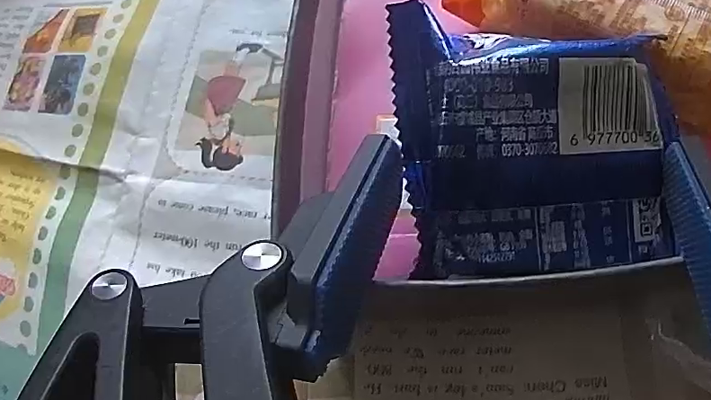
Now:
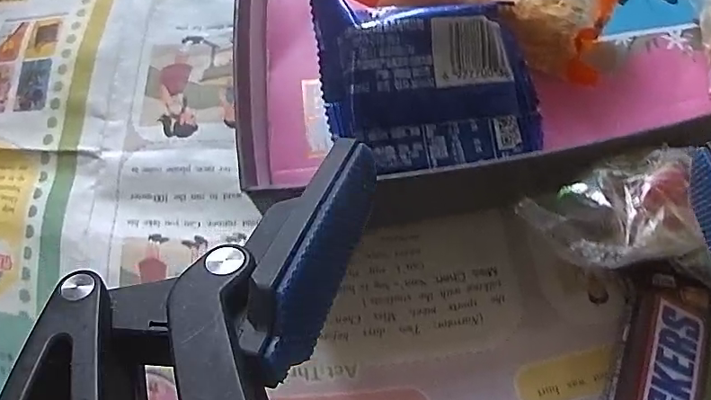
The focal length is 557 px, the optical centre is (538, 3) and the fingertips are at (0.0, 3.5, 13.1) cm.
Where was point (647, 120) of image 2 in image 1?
out of view
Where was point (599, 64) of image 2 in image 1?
out of view
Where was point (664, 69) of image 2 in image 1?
out of view
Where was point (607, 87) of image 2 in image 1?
out of view
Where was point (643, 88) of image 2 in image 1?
out of view
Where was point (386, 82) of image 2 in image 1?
[489, 145]
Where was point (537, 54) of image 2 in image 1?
[687, 103]
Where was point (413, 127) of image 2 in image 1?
[521, 209]
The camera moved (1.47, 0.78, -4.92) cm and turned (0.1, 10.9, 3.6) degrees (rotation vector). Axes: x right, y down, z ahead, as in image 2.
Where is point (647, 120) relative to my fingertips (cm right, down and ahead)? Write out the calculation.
Same point in image 1: out of view, so can't triangulate
Estimated depth ≈ 20.9 cm
Right of the camera ≈ 4.2 cm
Down from the camera ≈ 4.5 cm
Offset = (right, down, depth) - fingertips = (4.2, 4.5, 20.9) - (0.0, 3.5, 13.1) = (4.2, 1.0, 7.8) cm
Between the fingers? no
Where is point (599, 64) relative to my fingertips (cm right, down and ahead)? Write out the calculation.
Same point in image 1: out of view, so can't triangulate
Estimated depth ≈ 22.4 cm
Right of the camera = (x - centre x) · depth / focal length = (599 - 538) · 22.4 / 557 = 2.5 cm
Down from the camera = (y - centre y) · depth / focal length = (64 - 3) · 22.4 / 557 = 2.5 cm
Offset = (right, down, depth) - fingertips = (2.5, 2.5, 22.4) - (0.0, 3.5, 13.1) = (2.5, -1.0, 9.3) cm
Between the fingers? no
